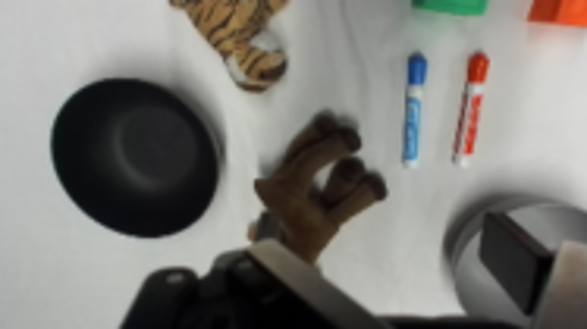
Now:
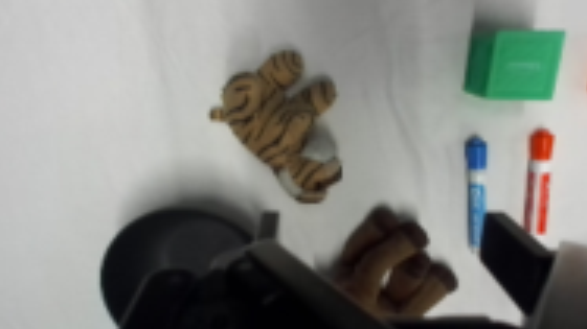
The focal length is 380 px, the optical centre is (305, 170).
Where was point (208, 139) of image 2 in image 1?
[166, 25]
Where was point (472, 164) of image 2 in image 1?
[412, 79]
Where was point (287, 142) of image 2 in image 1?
[234, 25]
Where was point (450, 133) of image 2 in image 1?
[395, 48]
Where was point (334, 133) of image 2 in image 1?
[287, 34]
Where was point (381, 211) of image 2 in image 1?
[325, 118]
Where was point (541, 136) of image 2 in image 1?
[478, 59]
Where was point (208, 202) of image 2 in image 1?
[163, 90]
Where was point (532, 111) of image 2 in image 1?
[472, 34]
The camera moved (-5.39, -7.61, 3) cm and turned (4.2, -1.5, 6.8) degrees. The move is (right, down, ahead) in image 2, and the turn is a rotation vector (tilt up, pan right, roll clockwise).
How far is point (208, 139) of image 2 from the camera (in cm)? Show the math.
In image 1: (166, 25)
Lens distortion: small
Corrected for the turn = (166, 25) rotated by (-4.2, 1.5, -6.8) degrees = (166, 73)
Parallax in y = 73 - 139 = -66 px
Pixels from centre = 73 - 170 = -97 px
Depth = (focal length × move down - pixels from centre × move ahead) / parallax = (380 × (-7.61) - (-97) × 3) / (-66) = (-2891.8 - (-291)) / (-66) = -2600.8 / (-66) = 39.4 cm
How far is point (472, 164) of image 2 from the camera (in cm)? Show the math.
In image 1: (412, 79)
Lens distortion: small
Corrected for the turn = (412, 79) rotated by (-4.2, 1.5, -6.8) degrees = (411, 95)
Parallax in y = 95 - 164 = -69 px
Pixels from centre = 95 - 170 = -75 px
Depth = (focal length × move down - pixels from centre × move ahead) / parallax = (380 × (-7.61) - (-75) × 3) / (-69) = (-2891.8 - (-225)) / (-69) = -2666.8 / (-69) = 38.6 cm
